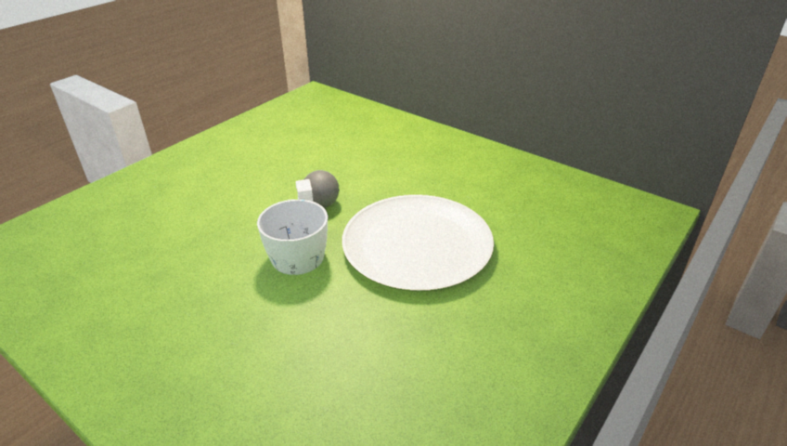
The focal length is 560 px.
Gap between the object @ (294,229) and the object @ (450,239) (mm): 26 mm
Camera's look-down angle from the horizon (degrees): 37 deg
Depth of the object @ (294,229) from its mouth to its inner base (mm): 72 mm
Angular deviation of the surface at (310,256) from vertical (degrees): 10 deg
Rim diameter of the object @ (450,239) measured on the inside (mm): 232 mm
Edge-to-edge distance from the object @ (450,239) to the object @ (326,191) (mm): 51 mm
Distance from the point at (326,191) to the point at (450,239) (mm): 224 mm
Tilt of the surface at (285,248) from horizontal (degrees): 86 deg
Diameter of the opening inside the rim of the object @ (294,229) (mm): 99 mm
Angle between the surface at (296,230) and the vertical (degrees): 12 deg
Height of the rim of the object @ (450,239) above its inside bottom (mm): 15 mm
